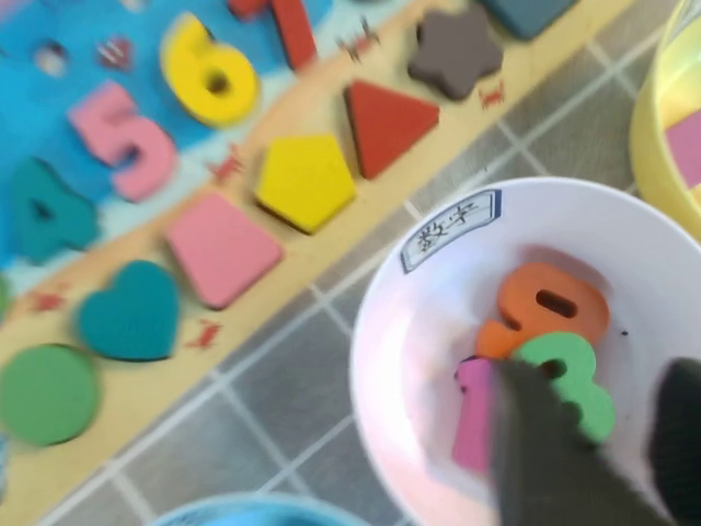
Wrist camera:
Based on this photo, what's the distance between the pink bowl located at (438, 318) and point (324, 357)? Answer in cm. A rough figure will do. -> About 4 centimeters, straight-line.
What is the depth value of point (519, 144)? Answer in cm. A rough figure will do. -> Its depth is about 25 centimeters.
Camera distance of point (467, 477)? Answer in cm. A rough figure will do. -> Around 23 centimeters.
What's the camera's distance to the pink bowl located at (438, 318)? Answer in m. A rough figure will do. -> Maybe 0.24 meters.
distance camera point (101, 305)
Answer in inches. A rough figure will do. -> Approximately 9 inches.
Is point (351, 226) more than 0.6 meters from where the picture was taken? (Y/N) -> N
